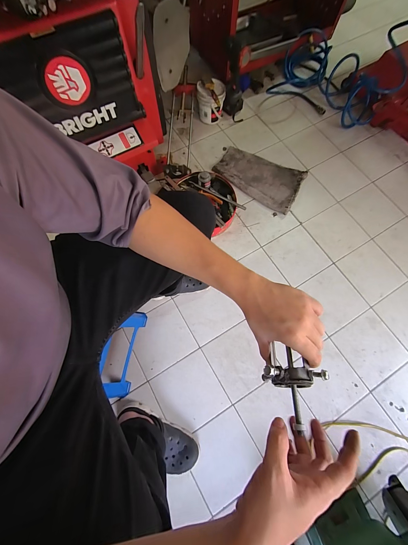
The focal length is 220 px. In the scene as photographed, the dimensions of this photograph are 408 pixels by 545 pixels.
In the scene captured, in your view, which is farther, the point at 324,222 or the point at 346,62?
the point at 346,62

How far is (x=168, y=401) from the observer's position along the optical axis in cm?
69.6

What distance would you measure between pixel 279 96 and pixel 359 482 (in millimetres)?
1578

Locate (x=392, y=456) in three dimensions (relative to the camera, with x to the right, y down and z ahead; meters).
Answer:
(0.559, 0.543, 0.656)

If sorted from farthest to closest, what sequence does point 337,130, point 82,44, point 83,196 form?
point 337,130, point 82,44, point 83,196

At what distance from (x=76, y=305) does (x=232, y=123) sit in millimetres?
1098

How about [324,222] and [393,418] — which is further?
[324,222]

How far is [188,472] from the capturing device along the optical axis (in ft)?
2.054

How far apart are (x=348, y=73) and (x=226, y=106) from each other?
729 millimetres

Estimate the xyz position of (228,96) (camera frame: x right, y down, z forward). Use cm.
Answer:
(11.2, -80.4, 101.1)

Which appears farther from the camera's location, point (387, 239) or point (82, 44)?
point (387, 239)

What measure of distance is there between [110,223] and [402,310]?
39.45 inches

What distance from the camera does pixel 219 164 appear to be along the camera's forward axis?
972 mm

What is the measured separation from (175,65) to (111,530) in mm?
1198

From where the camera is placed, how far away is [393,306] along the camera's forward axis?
0.802 meters

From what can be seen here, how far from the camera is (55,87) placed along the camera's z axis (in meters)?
0.533

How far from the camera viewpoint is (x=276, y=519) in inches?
7.68

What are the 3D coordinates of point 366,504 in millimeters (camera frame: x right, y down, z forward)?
(454, 648, 618)

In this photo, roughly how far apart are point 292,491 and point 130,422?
19.33 inches

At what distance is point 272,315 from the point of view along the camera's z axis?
0.280m

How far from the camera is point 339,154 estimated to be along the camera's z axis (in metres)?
1.020

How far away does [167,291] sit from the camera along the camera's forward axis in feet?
2.240

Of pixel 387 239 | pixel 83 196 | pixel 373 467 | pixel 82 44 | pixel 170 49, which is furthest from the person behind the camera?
pixel 387 239
